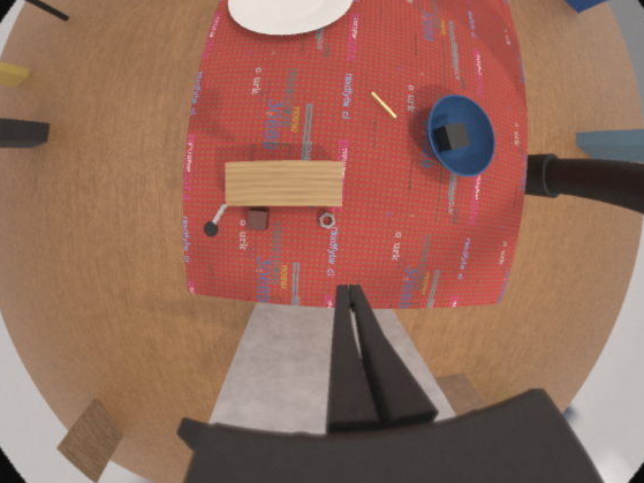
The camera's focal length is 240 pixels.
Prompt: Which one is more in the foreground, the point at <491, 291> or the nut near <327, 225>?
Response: The nut near <327, 225>, it seems.

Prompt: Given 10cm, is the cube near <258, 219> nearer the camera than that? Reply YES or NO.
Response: NO

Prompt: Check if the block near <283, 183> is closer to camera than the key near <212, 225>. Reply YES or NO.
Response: YES

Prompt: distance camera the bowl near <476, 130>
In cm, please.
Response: It's about 29.0cm away.

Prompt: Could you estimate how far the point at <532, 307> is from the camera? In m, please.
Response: Looks like 1.137m.

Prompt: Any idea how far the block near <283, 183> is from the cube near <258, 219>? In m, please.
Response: Close to 0.064m.

